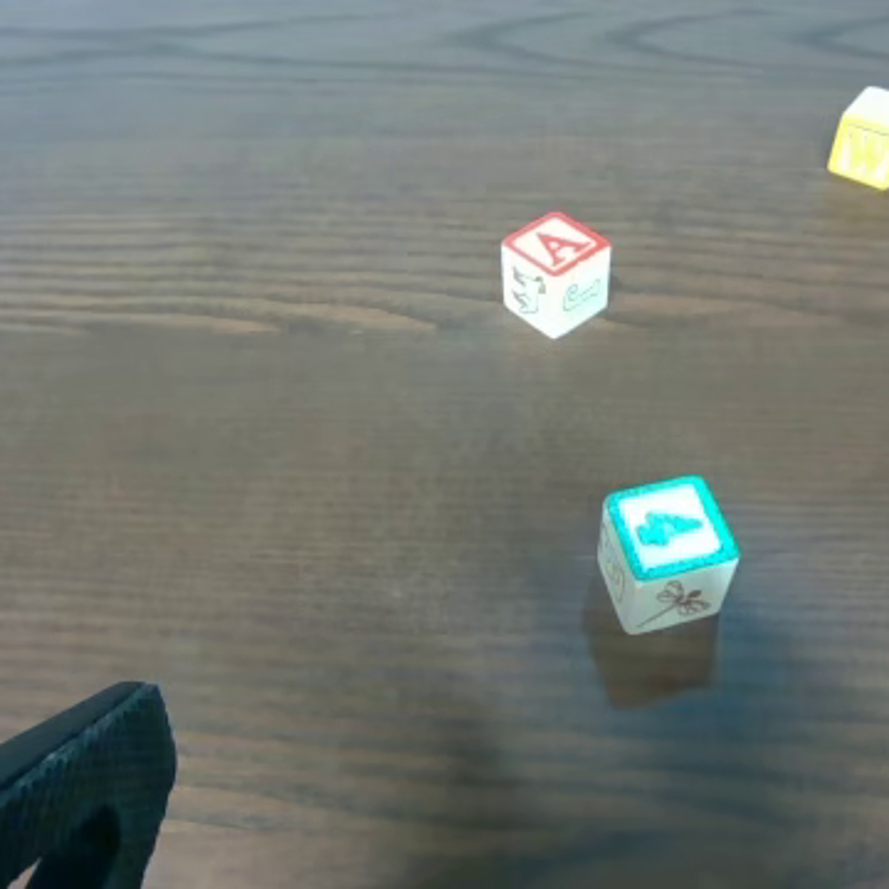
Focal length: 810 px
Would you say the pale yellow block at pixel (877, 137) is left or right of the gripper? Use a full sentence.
With the gripper as reference, the pale yellow block at pixel (877, 137) sits to the right.

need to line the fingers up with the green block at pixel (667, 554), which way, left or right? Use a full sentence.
For alignment with the green block at pixel (667, 554), the direction of travel is right.

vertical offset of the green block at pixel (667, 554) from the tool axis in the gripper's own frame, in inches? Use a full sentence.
The up/down move of the end effector in its own frame that lines it up with the green block at pixel (667, 554) is 1.8in down.

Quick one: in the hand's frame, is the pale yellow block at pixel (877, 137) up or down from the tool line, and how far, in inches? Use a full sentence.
For the arm to point straight at the pale yellow block at pixel (877, 137), its up/down shift in gripper coordinates is 1.6in up.

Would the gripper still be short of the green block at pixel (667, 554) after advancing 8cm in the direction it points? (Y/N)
Y

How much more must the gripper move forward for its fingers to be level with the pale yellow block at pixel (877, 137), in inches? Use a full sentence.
Along the gripper's pointing direction, the pale yellow block at pixel (877, 137) lies ahead of the fingertips by 12.1in.

